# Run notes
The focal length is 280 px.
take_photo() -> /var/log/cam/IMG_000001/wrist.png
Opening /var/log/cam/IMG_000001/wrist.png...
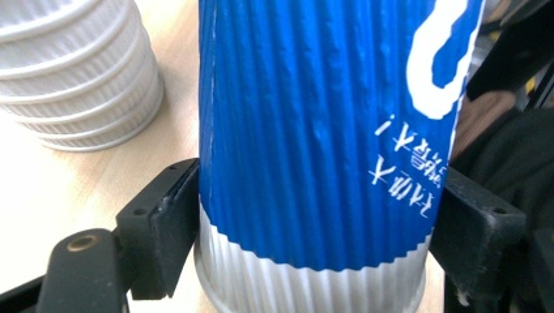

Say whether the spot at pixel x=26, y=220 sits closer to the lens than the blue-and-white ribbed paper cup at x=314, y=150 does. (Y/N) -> N
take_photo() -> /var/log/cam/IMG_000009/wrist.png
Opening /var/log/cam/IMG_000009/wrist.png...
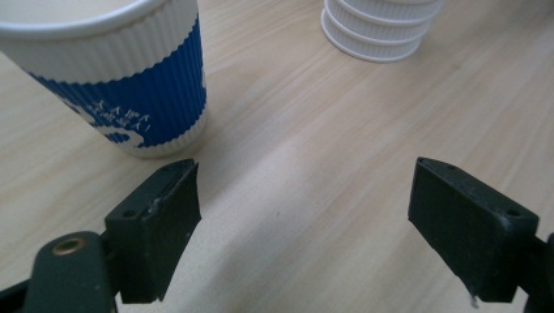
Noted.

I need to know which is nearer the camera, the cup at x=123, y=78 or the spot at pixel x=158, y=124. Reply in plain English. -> Looking at the cup at x=123, y=78 and the spot at pixel x=158, y=124, the camera sits closer to the cup at x=123, y=78.
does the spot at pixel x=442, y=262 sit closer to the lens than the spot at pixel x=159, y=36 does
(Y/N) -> N
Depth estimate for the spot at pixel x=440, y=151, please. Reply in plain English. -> The distance from the camera to the spot at pixel x=440, y=151 is 17.2 centimeters.
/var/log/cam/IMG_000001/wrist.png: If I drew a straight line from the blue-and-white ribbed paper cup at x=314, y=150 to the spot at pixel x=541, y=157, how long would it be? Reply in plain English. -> The Euclidean distance from the blue-and-white ribbed paper cup at x=314, y=150 to the spot at pixel x=541, y=157 measures 28.2 centimeters.
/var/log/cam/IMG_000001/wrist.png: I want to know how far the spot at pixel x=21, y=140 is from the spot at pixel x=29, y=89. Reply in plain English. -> From the spot at pixel x=21, y=140 to the spot at pixel x=29, y=89 it is 6.4 centimeters.
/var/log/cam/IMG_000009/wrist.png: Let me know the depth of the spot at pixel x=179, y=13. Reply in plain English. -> The camera's distance to the spot at pixel x=179, y=13 comes out to 9.9 centimeters.
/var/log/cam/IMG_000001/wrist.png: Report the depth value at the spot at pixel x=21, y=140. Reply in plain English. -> The spot at pixel x=21, y=140 sits 14.8 centimeters from the camera.
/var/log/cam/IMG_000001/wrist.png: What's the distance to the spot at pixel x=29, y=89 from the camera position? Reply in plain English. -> Along the camera's viewing axis, the spot at pixel x=29, y=89 is 10.4 centimeters out.
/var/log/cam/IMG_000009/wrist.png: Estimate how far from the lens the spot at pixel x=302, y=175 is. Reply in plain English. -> The spot at pixel x=302, y=175 is at a depth of 16.0 centimeters.
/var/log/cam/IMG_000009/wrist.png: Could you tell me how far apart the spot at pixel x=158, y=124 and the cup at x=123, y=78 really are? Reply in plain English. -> The actual distance between the spot at pixel x=158, y=124 and the cup at x=123, y=78 is close to 3.3 centimeters.
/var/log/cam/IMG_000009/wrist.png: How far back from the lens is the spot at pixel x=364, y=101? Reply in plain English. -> The spot at pixel x=364, y=101 has a depth from the camera of 18.8 centimeters.
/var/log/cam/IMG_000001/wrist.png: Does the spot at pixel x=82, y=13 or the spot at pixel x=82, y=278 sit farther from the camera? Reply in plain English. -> Checking the spot at pixel x=82, y=13 against the spot at pixel x=82, y=278, the farther from the camera turns out to be the spot at pixel x=82, y=13.
